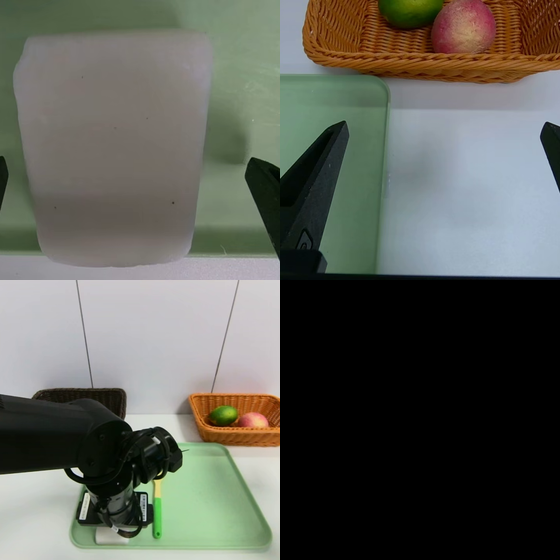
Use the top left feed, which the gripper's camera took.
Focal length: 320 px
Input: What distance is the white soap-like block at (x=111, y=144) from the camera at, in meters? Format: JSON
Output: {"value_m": 0.10}
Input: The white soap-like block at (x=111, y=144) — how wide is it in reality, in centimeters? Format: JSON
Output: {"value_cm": 6}
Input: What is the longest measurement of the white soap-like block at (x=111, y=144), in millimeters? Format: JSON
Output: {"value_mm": 83}
